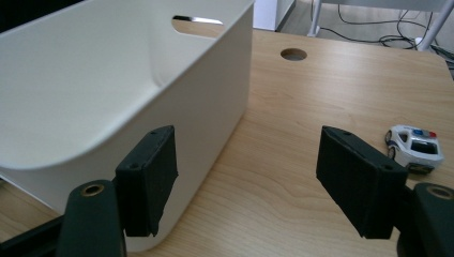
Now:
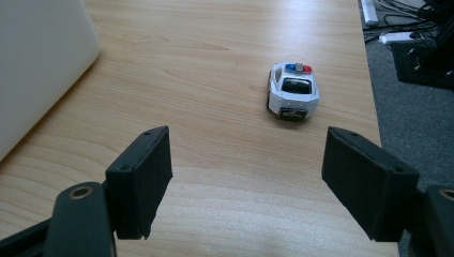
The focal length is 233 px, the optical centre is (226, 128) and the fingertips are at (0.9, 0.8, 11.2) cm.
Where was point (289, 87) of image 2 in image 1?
[418, 148]
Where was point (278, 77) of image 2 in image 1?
[405, 138]
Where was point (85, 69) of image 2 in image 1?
[239, 116]
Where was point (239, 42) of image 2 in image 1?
[351, 103]
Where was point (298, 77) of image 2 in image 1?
[424, 140]
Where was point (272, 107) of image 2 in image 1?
[399, 161]
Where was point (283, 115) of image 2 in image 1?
[410, 168]
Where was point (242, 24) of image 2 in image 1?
[349, 88]
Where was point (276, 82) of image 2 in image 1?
[404, 142]
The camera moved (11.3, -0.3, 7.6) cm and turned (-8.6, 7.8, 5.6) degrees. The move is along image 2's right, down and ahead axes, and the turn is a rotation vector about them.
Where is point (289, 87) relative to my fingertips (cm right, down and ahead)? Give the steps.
Match in image 1: (418, 148)
Lens distortion: small
With the camera's turn undone = (418, 148) rotated by (8.6, -7.8, -5.6) degrees = (370, 97)
Parallax in x = 370 - 289 = 81 px
Pixels from centre = 370 - 226 = 144 px
Depth = (focal length · move right - pixels from centre · move ahead) / parallax = (233 · 11.3 - 144 · 7.6) / 81 = (2632.9 - 1094.4) / 81 = 1538.5 / 81 = 19.0 cm
Right of the camera = (x - centre x) · depth / focal length = (289 - 226) · 19.0 / 233 = 5.1 cm
Down from the camera = (y - centre y) · depth / focal length = (87 - 128) · 19.0 / 233 = -3.3 cm
Offset = (right, down, depth) - fingertips = (5.1, -3.3, 19.0) - (0.9, 0.8, 11.2) = (4.2, -4.1, 7.8) cm
Would closing now pinch that exact spot? no
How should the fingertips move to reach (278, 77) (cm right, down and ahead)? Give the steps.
Match in image 1: (405, 138)
Lens distortion: small
With the camera's turn undone = (405, 138) rotated by (8.6, -7.8, -5.6) degrees = (359, 89)
Parallax in x = 359 - 278 = 81 px
Pixels from centre = 359 - 226 = 133 px
Depth = (focal length · move right - pixels from centre · move ahead) / parallax = (233 · 11.3 - 133 · 7.6) / 81 = (2632.9 - 1010.8) / 81 = 1622.1 / 81 = 20.0 cm
Right of the camera = (x - centre x) · depth / focal length = (278 - 226) · 20.0 / 233 = 4.5 cm
Down from the camera = (y - centre y) · depth / focal length = (77 - 128) · 20.0 / 233 = -4.4 cm
Offset = (right, down, depth) - fingertips = (4.5, -4.4, 20.0) - (0.9, 0.8, 11.2) = (3.6, -5.2, 8.8) cm
Would closing now pinch that exact spot? no
